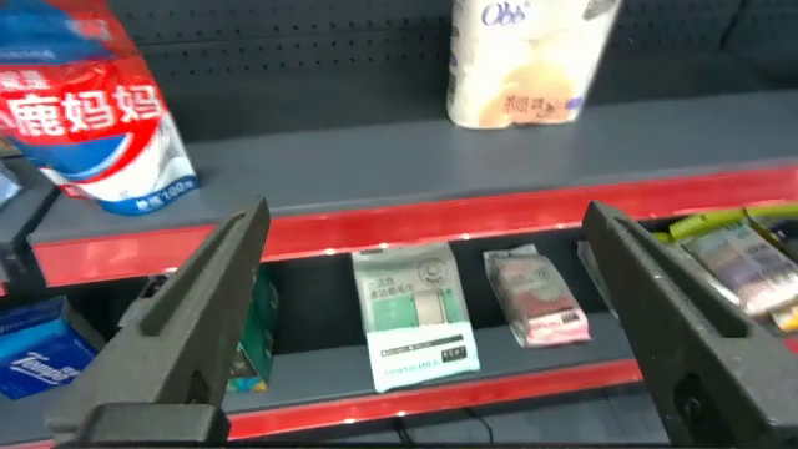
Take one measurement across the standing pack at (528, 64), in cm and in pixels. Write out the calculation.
Physical size ≈ 15.1 cm
Opposite edges: (449, 64), (597, 64)
Size in the image = 597 - 449 = 148 px
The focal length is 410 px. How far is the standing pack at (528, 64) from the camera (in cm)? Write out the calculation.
Depth = focal length * physical size / size in the image = 410 * 15.1 / 148 = 41.8 cm
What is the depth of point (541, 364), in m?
0.684
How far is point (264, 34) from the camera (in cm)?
55.1
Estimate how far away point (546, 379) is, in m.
0.686
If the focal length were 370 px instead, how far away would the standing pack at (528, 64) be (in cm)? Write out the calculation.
Depth = focal length * physical size / size in the image = 370 * 15.1 / 148 = 37.8 cm
